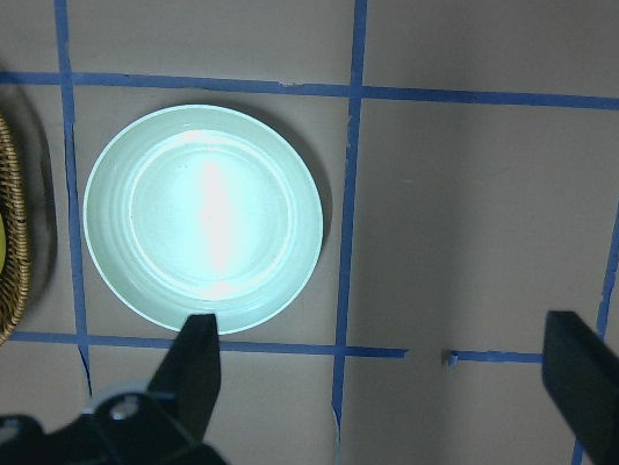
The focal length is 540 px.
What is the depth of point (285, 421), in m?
0.521
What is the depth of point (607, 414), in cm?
11.1
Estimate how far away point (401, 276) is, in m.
0.486
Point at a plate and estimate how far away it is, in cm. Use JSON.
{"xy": [204, 208], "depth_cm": 46.4}
